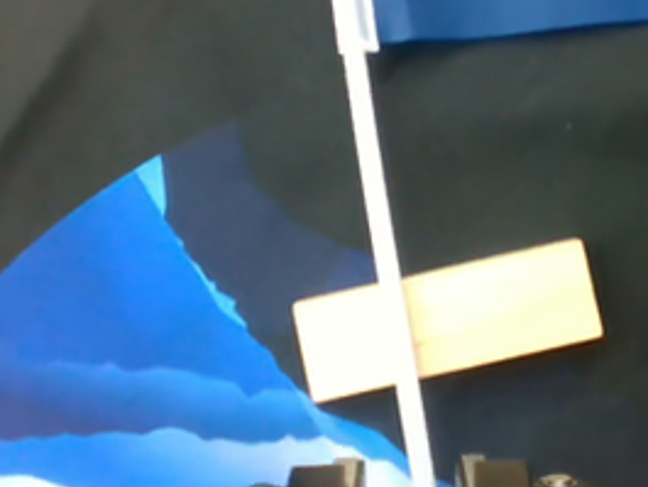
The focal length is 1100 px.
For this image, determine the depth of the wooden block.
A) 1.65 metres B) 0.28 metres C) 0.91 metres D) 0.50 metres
B

